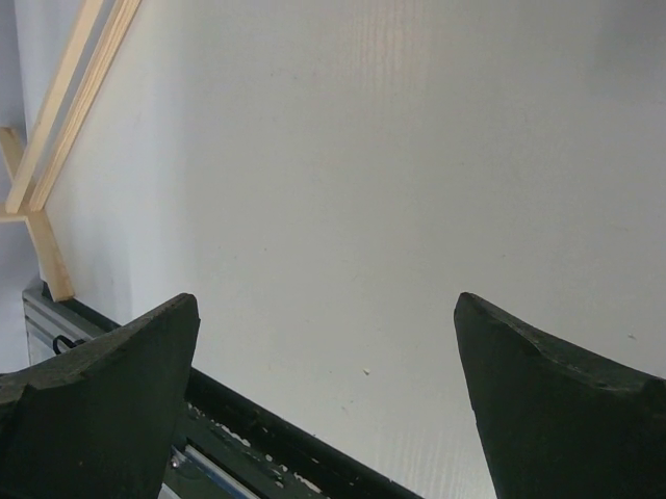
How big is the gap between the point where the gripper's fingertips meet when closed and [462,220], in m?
0.119

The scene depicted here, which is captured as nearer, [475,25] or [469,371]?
[469,371]

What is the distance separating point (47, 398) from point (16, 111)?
0.769 metres

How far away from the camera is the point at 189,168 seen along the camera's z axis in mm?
388

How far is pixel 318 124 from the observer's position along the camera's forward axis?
0.291m

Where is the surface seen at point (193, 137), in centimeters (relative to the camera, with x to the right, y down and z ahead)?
(-11.8, -9.5, 37.8)

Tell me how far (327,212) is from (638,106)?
17.6 cm

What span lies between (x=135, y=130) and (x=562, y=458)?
0.452 meters

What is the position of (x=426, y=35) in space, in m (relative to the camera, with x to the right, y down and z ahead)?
(0.049, -0.113, 0.237)

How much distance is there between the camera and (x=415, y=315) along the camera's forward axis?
0.875 feet

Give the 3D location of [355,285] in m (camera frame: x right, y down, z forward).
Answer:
(0.015, 0.023, 0.292)

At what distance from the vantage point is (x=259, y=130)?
0.327 m

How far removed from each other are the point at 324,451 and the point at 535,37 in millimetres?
303

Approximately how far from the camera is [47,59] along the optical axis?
546mm

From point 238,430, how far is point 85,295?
1.000ft

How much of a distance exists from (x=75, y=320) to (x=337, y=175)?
0.480 meters

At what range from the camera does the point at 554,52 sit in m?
0.201

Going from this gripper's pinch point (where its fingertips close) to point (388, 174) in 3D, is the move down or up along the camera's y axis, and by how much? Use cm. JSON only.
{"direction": "up", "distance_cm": 6.1}

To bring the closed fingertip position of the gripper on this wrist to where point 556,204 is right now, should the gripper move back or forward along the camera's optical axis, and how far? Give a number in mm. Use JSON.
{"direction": "forward", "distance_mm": 60}

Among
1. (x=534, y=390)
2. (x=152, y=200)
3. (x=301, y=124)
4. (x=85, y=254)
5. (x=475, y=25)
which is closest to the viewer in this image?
(x=534, y=390)

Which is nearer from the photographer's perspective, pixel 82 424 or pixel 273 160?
pixel 82 424

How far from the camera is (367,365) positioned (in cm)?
29.5

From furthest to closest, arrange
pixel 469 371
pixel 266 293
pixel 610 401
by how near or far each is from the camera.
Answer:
pixel 266 293, pixel 469 371, pixel 610 401

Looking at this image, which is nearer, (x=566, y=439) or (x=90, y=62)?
(x=566, y=439)

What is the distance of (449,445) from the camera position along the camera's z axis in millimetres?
266

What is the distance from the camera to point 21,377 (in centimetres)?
8.1

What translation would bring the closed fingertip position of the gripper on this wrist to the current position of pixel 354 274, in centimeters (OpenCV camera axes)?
(1.6, 0.0, 14.1)
